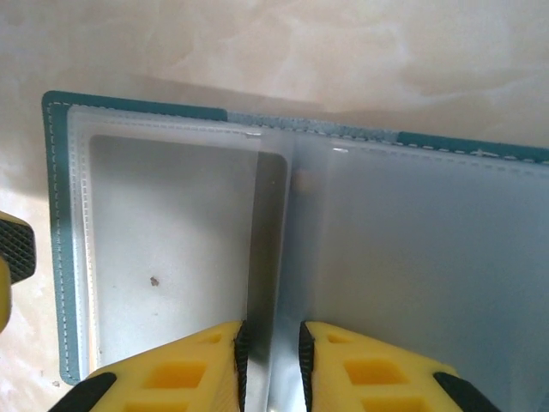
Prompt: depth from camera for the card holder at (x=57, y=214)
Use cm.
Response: The z-distance from the camera to the card holder at (x=57, y=214) is 10.7 centimeters.

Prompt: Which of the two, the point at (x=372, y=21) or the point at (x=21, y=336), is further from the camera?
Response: Looking at the point at (x=372, y=21) and the point at (x=21, y=336), the one further back is the point at (x=21, y=336).

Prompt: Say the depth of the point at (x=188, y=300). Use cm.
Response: The distance between the lens and the point at (x=188, y=300) is 9.7 centimeters.

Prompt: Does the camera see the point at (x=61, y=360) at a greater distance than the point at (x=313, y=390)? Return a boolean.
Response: true

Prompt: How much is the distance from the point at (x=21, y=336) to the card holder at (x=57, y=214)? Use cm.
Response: Measured in 3D, the distance from the point at (x=21, y=336) to the card holder at (x=57, y=214) is 9.0 centimeters.

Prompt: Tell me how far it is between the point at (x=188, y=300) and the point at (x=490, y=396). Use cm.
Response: The actual distance between the point at (x=188, y=300) and the point at (x=490, y=396) is close to 7.9 centimeters.

